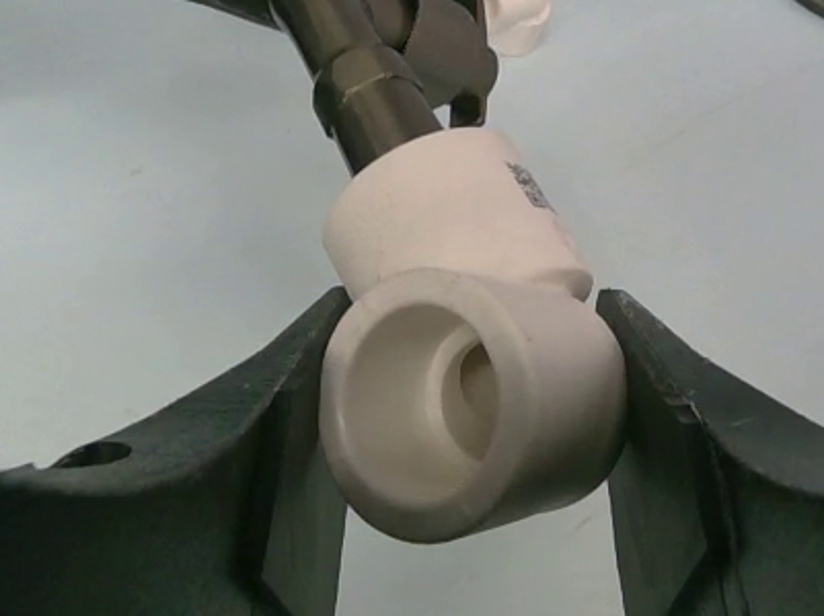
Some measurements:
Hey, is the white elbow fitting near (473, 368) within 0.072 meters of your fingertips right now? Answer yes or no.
yes
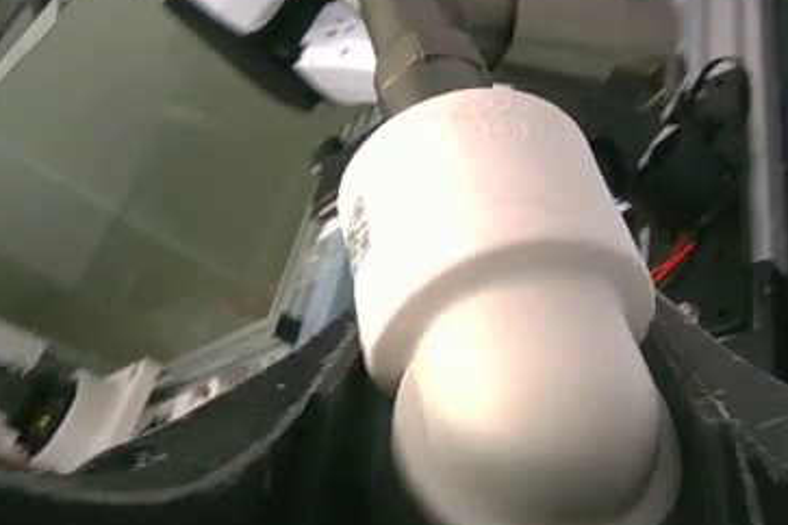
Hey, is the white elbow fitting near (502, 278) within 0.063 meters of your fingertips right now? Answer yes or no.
yes
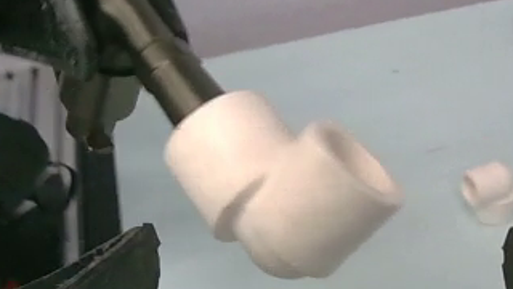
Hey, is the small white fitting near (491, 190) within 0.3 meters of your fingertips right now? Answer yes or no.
no
